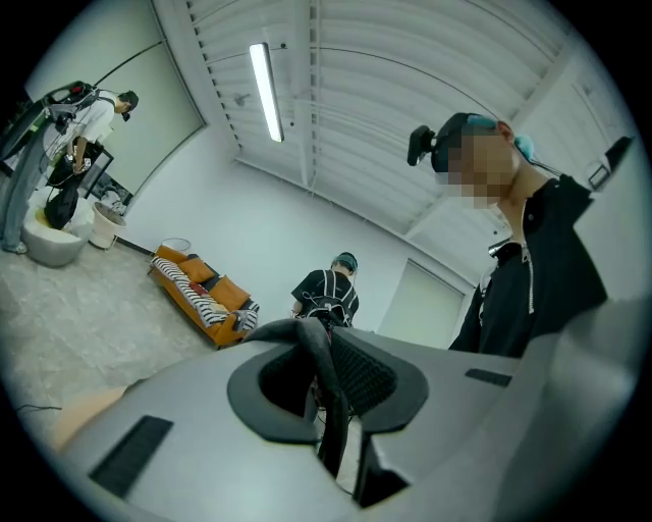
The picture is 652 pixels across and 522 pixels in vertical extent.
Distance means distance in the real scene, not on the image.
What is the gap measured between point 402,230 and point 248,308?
100.47 inches

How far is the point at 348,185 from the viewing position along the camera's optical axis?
7.202 feet

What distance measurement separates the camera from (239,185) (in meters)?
2.60

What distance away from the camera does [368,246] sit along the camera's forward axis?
92.64 inches

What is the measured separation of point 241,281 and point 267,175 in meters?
2.04

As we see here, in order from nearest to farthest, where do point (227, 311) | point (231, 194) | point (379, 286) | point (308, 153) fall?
point (227, 311) → point (308, 153) → point (379, 286) → point (231, 194)

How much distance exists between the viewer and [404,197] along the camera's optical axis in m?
1.83

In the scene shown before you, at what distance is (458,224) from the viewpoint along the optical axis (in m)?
1.63

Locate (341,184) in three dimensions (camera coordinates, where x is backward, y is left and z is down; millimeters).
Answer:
(-2249, -272, -1132)

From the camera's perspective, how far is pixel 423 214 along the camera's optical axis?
184.0 cm

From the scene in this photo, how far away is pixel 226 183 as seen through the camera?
8.567 ft

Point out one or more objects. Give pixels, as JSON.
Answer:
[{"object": "black strap", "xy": [324, 387]}]

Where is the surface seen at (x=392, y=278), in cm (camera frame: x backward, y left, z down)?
(-222.5, -104.8, 33.9)

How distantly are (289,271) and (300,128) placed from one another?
1.87 metres

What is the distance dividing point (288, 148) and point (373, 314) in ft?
9.22

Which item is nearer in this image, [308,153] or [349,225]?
[308,153]

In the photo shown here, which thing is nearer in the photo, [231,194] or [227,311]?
[227,311]

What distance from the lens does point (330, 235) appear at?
2.38m
